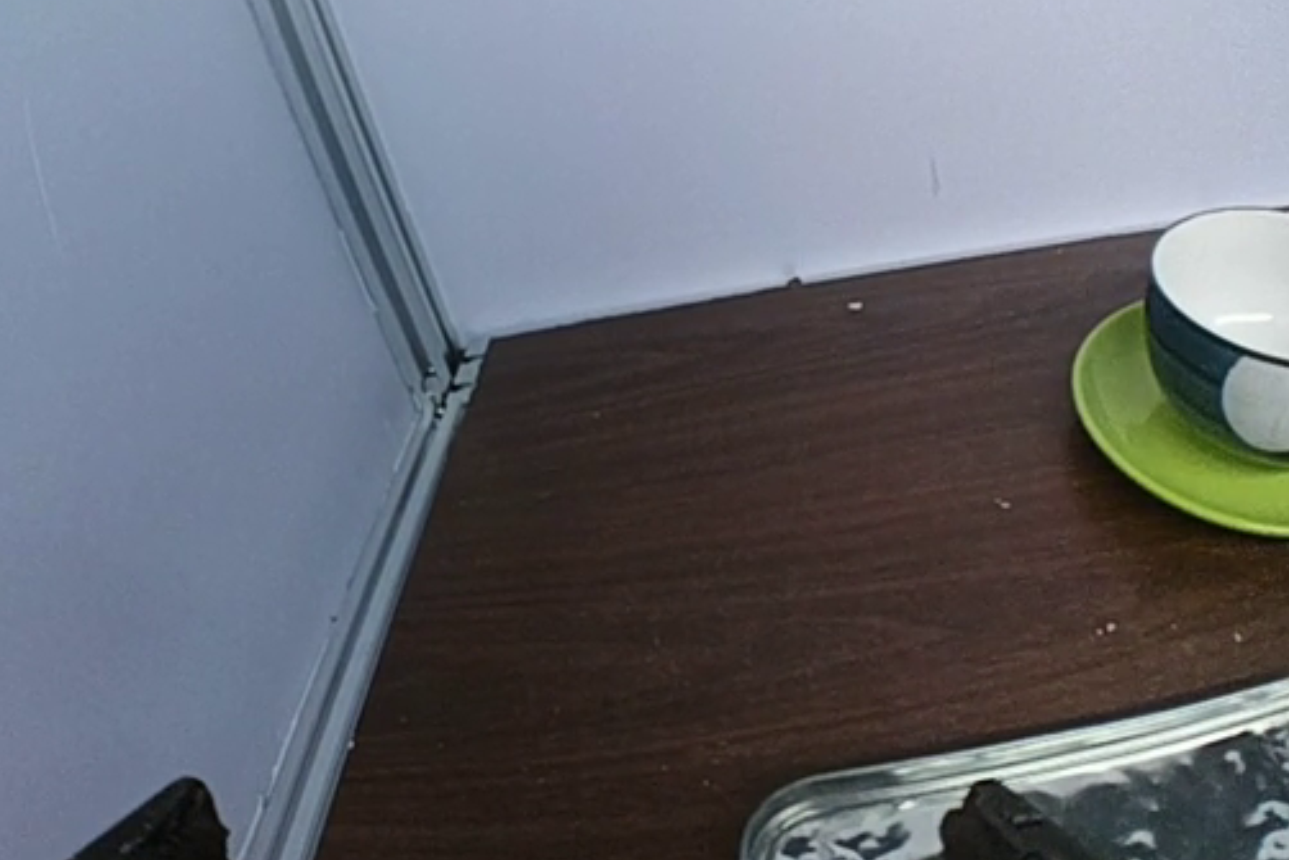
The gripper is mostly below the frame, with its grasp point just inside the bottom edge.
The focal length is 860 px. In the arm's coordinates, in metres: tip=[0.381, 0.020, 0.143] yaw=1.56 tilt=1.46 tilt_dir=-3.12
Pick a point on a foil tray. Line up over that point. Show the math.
Foil tray: at (1172, 781)
Where the gripper would land: below the picture
Offset right in the picture ≈ 0.131 m
Offset up in the picture ≈ 0.049 m
Picture right, in the arm's axes = (cos(yaw), sin(yaw)) = (cos(1.56), sin(1.56)) = (0.011, 1.000)
Picture up, in the arm's axes = (-sin(yaw), cos(yaw)) = (-1.000, 0.011)
Move = offset right × picture right + offset up × picture up = 0.131 × (0.011, 1.000) + 0.049 × (-1.000, 0.011) = (-0.048, 0.132) m
New position = tip + move = (0.381, 0.020) + (-0.048, 0.132) = (0.333, 0.152) m
Distance to move = √((-0.048)² + 0.132²) = 0.140 m
Lined up before the move (within 0.02 m)? 0.140 ≥ 0.02, so no
